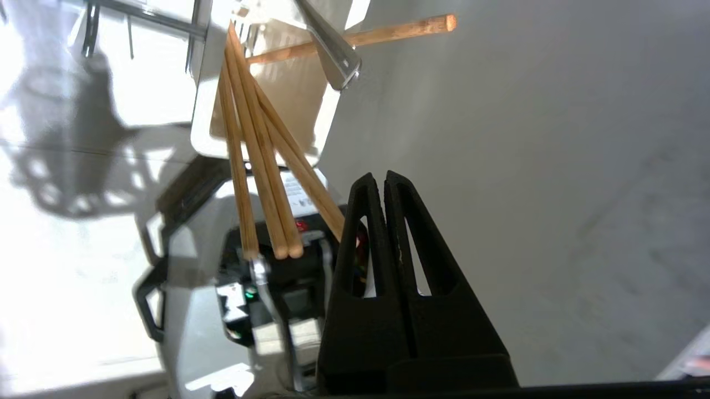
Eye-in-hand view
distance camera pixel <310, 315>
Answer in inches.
about 31.1 inches
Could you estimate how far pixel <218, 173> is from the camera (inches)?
about 24.4 inches
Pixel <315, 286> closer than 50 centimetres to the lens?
no
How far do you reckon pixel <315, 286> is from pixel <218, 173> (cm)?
about 32.4 centimetres
